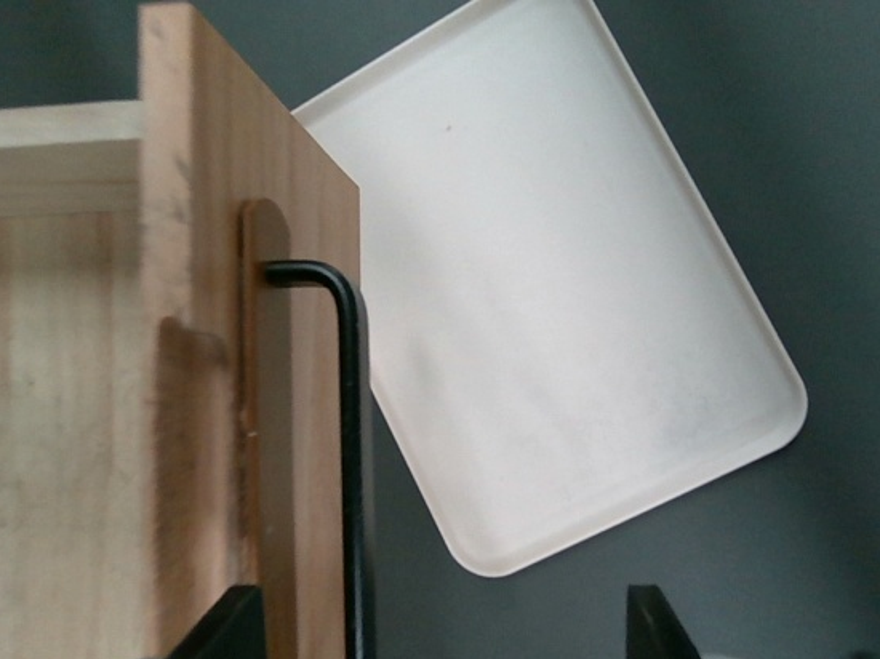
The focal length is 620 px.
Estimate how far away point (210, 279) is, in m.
0.164
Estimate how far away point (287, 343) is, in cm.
19.8
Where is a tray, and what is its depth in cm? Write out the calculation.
Pixel: (578, 359)
Endpoints: (411, 39), (647, 509)
Size in pixels = √((647 − 411)² + (509 − 39)²) = 526 px
Real size ≈ 38.8 cm
Depth = focal length × real size / size in pixels = 620 × 38.8 / 526 = 45.7 cm
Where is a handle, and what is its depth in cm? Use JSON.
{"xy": [280, 272], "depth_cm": 18.3}
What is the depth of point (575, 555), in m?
0.442
